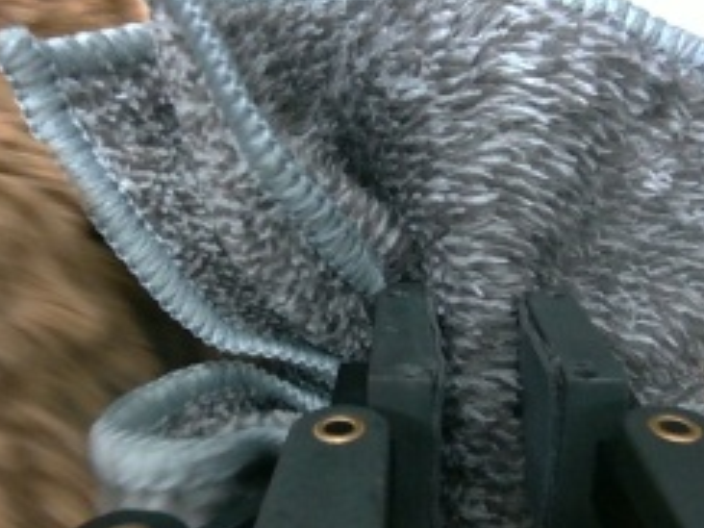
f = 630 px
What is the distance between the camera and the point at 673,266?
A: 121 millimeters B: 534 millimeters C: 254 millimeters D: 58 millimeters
A
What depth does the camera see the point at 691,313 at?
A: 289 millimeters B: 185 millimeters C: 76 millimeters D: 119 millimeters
D
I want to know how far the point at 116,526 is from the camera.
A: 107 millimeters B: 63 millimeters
B
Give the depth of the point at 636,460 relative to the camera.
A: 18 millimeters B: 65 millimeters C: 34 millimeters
B
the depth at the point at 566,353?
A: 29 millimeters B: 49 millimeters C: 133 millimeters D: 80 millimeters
D
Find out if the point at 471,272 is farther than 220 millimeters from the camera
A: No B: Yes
A
